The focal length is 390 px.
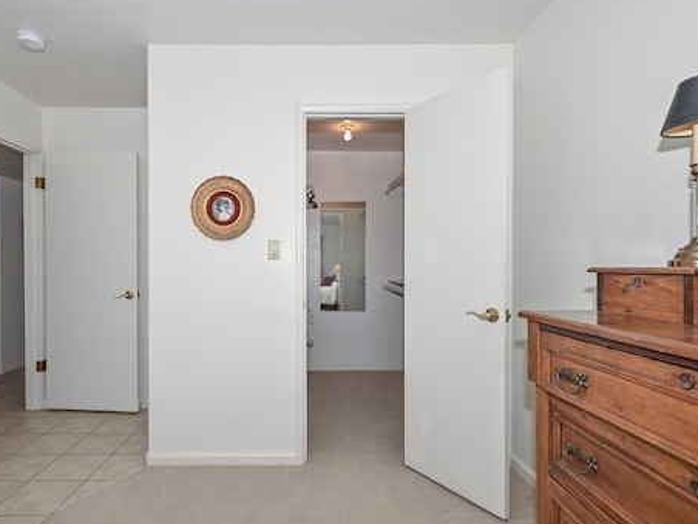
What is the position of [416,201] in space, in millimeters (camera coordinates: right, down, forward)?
(349, -327, 2240)

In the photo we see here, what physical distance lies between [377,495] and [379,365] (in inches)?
97.6

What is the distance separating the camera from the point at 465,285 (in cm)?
199

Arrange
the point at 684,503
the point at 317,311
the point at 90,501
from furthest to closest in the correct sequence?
the point at 317,311 → the point at 90,501 → the point at 684,503

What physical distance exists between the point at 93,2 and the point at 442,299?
2.24 m

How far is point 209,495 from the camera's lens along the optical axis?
1871 mm

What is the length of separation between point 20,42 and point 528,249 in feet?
9.85

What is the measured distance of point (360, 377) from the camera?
414 cm

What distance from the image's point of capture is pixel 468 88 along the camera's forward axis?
1.99 metres

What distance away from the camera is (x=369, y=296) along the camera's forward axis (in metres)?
4.47

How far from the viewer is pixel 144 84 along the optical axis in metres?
2.67

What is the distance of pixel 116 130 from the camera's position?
308 centimetres

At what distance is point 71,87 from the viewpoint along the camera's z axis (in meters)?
2.64

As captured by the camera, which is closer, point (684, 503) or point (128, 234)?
point (684, 503)

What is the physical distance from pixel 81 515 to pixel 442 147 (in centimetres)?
248

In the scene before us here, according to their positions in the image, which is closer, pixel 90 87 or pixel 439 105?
pixel 439 105

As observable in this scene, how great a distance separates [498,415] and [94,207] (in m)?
3.08

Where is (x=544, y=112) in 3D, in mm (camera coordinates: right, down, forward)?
(957, -747, 2141)

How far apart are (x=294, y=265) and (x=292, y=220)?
26cm

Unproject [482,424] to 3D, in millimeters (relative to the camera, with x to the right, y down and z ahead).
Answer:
(607, 762, 1920)

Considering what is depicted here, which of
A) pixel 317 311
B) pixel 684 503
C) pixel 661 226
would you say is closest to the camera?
pixel 684 503

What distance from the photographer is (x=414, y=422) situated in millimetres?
2230

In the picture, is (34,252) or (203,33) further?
(34,252)
